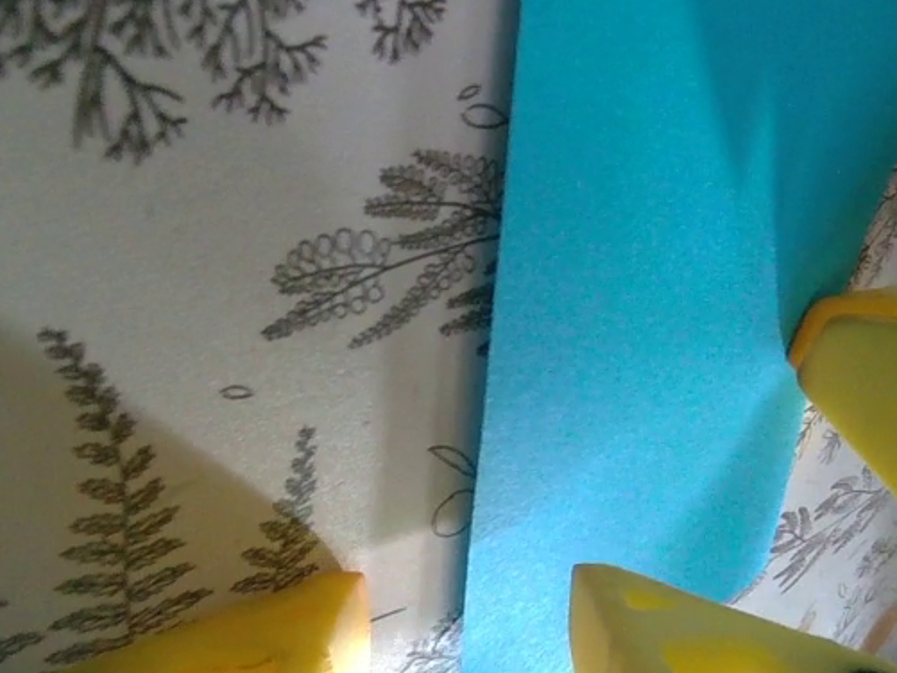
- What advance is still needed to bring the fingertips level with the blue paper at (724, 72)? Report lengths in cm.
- 3.4cm in the pointing direction.
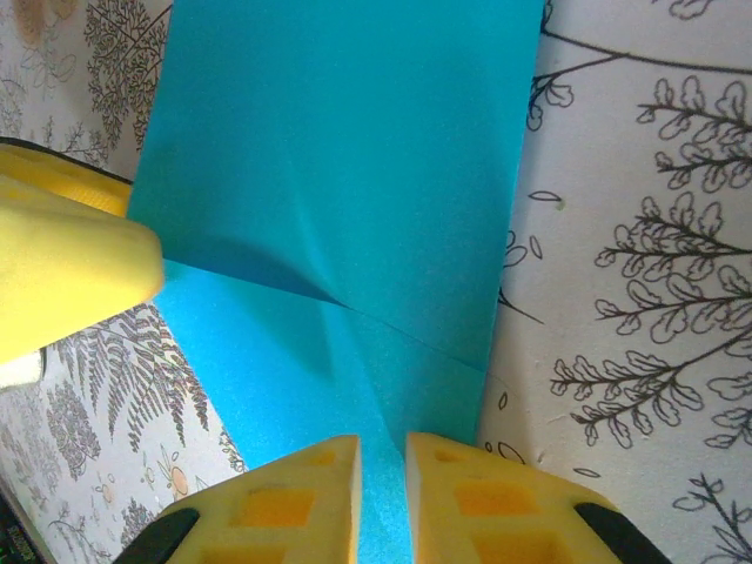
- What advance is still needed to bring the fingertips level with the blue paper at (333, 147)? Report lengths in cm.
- 2.8cm in the pointing direction.
